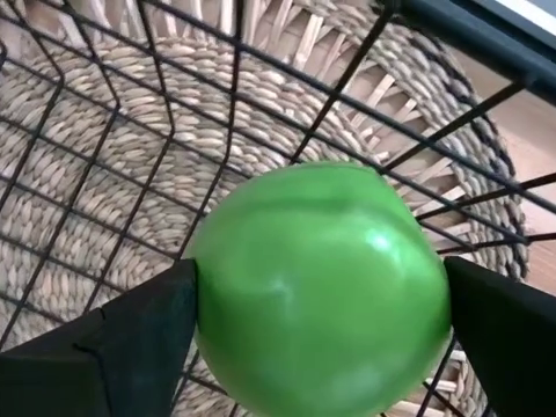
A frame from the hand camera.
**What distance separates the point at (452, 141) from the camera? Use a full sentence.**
Seen from the camera, the point at (452, 141) lies at a depth of 18.7 cm.

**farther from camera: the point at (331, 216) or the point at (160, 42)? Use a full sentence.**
Of the point at (331, 216) and the point at (160, 42), the more remote from the camera is the point at (160, 42).

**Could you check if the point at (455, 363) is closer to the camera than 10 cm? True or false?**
false

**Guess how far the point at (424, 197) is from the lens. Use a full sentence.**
The point at (424, 197) sits 19.0 cm from the camera.

